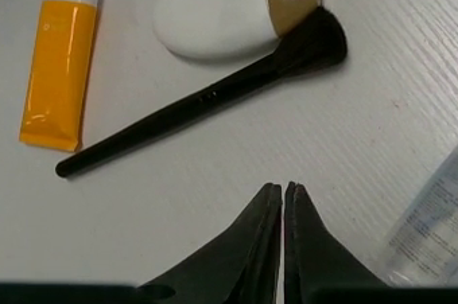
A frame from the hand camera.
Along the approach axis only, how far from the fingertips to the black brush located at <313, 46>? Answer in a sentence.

Along the gripper's pointing direction, the black brush located at <313, 46> lies ahead of the fingertips by 12.4 cm.

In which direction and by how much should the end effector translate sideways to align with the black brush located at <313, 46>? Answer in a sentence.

The side-to-side move that centers the gripper on the black brush located at <313, 46> is 0.9 cm to the right.

